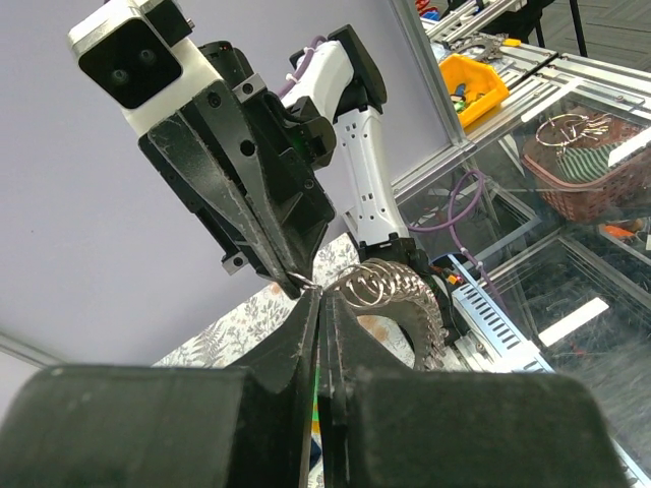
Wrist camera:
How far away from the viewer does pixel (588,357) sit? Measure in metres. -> about 0.463 m
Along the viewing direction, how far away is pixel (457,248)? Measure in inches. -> about 26.6 in
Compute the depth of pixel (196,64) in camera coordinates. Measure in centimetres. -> about 22.3 cm
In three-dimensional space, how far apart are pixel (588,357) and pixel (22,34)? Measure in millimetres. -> about 877 mm
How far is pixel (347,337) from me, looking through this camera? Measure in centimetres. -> about 9.5 cm
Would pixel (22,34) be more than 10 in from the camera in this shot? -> yes
